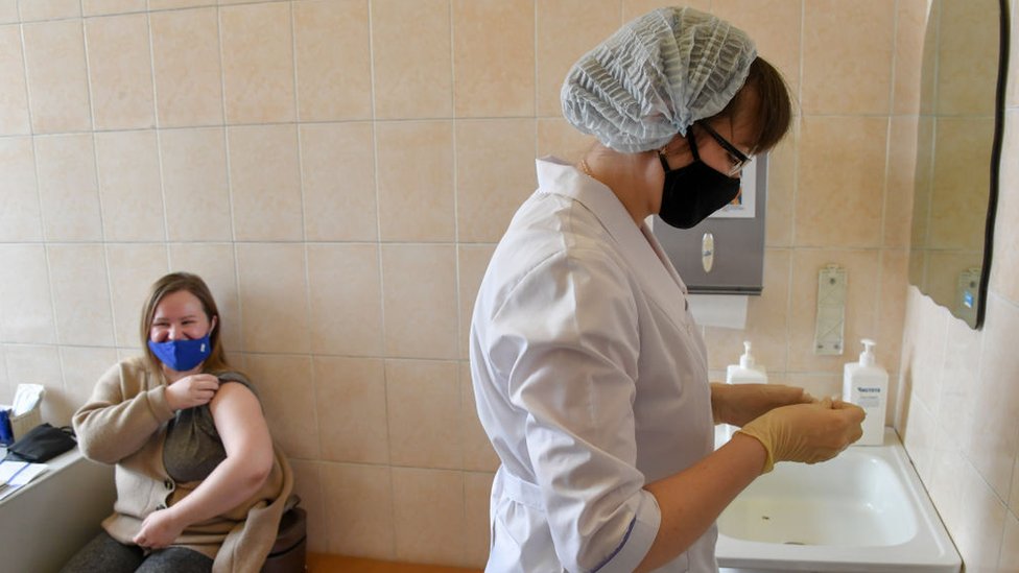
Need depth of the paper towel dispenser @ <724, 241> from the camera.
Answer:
201.8 cm, roughly.
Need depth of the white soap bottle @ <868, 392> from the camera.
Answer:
199.9 cm, roughly.
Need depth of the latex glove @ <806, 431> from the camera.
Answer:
146.6 cm, roughly.
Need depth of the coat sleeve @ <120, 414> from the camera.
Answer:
212.8 cm, roughly.
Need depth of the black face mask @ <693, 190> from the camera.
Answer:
145.1 cm, roughly.
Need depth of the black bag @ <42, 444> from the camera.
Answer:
233.6 cm, roughly.
